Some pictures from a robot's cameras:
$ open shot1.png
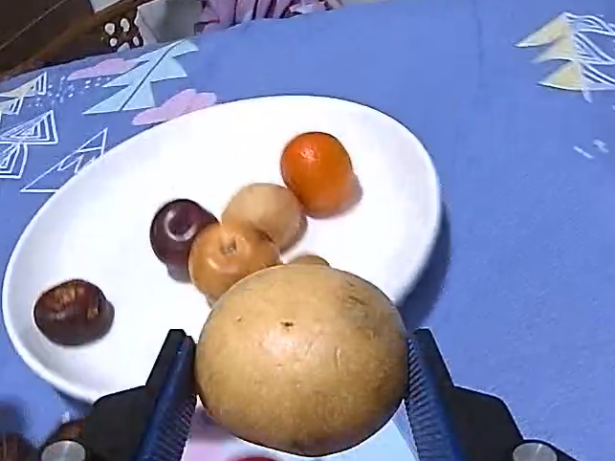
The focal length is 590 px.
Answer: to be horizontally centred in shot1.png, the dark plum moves right.
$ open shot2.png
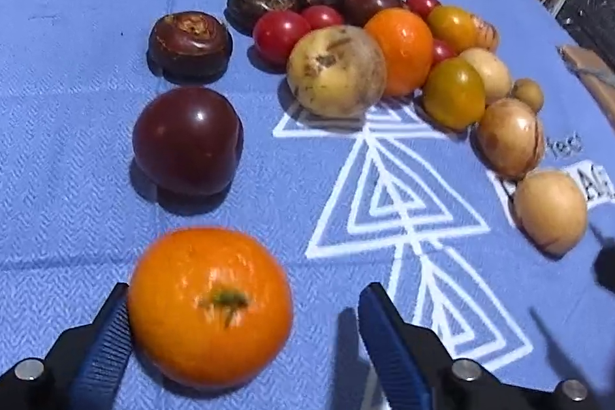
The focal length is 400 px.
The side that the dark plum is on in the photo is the left.
